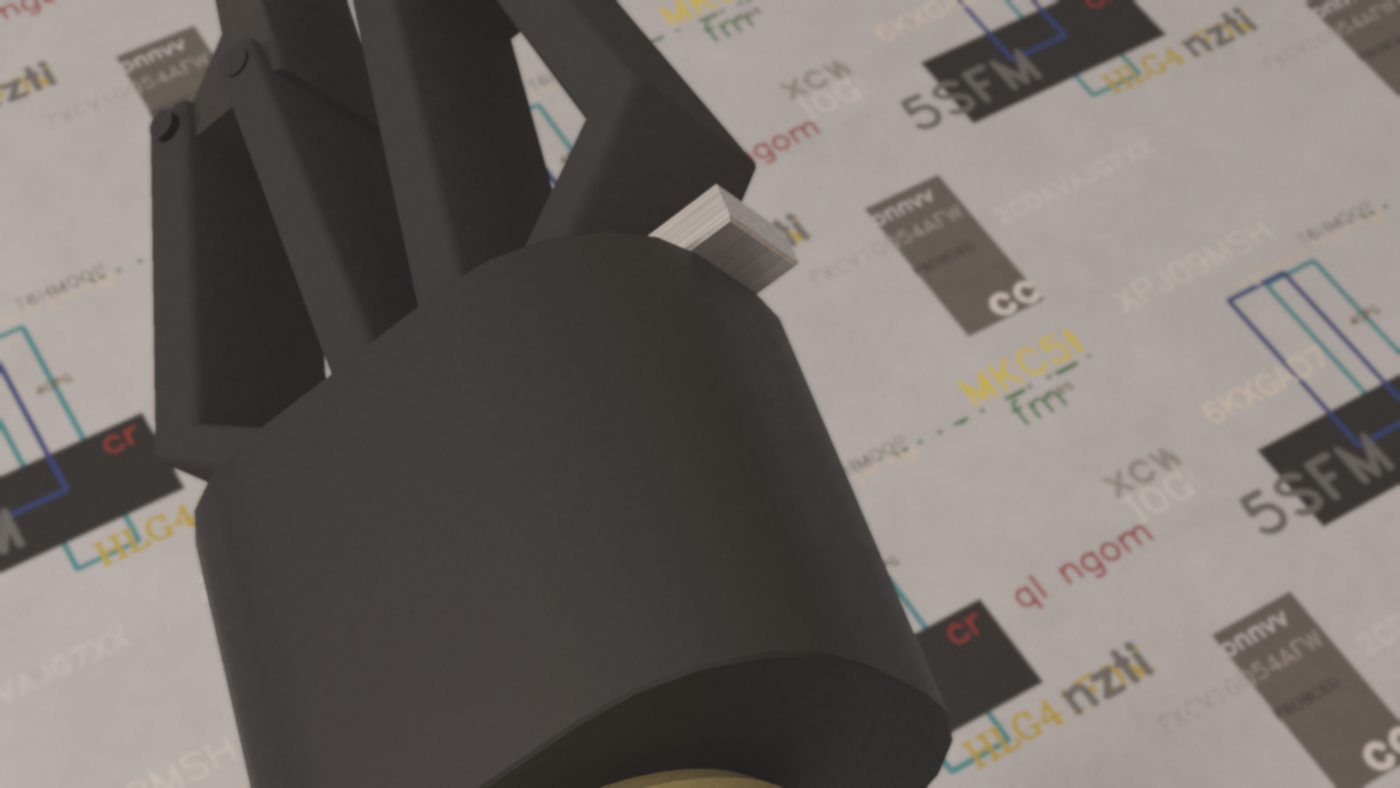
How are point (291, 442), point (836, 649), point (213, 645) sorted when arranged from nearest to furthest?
point (836, 649) → point (291, 442) → point (213, 645)

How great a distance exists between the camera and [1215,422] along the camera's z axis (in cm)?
136.3

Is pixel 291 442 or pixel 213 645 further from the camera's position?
pixel 213 645

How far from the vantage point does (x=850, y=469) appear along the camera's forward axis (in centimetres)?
134.1

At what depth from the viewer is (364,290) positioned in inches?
12.39

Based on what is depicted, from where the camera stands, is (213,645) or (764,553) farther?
(213,645)

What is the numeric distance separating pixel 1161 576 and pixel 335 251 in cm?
103.8

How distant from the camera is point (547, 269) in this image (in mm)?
277

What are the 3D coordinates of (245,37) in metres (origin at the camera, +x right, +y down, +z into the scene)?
(-0.065, -0.051, 0.348)

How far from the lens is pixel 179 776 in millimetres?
1228

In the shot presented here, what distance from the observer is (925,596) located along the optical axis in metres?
1.295

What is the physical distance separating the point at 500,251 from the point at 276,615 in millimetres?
61

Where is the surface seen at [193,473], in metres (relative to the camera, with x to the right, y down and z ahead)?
(-0.068, 0.011, 0.327)

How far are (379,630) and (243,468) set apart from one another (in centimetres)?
3.4

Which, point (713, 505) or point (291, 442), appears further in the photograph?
point (291, 442)

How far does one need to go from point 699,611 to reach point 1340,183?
1283mm

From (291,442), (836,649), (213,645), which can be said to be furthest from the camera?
(213,645)

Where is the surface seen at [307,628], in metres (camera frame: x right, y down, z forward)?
(-0.044, 0.026, 0.274)

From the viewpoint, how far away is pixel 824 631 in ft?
0.835

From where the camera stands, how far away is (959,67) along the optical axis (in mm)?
1513

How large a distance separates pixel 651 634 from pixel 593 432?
26 millimetres

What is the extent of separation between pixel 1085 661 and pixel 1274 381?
0.720 ft

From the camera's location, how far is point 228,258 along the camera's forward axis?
0.342 m
